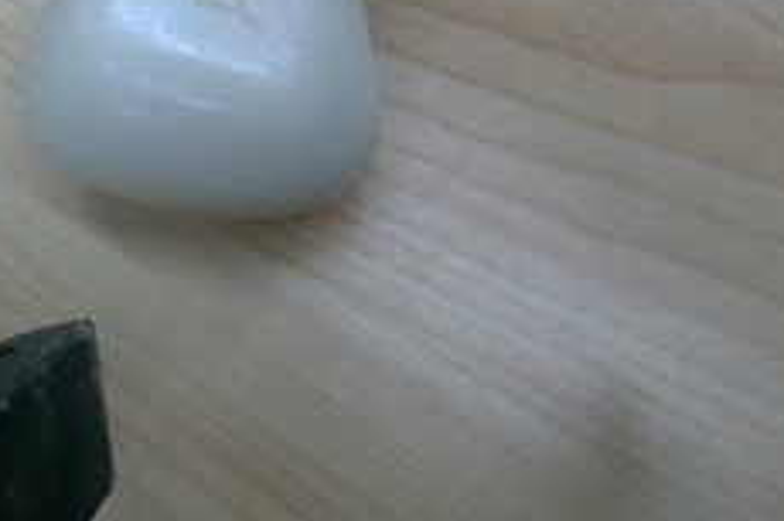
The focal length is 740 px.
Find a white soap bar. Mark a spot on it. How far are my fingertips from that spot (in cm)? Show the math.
Where the fingertips would meet: pixel (466, 349), depth ≈ 11.2 cm
White soap bar: pixel (199, 76), depth ≈ 9.7 cm
Ahead = object depth - fingertip depth = 9.7 - 11.2 = -1.5 cm
Right of the fingertips ≈ -3.6 cm
Down from the fingertips ≈ -3.6 cm
Total distance = sqrt(ahead^2 + right^2 + down^2) = sqrt((-1.5)^2 + (-3.6)^2 + (-3.6)^2) = 5.3 cm
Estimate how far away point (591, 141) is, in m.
0.131
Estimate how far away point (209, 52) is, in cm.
9.6
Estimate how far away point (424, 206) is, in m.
0.126
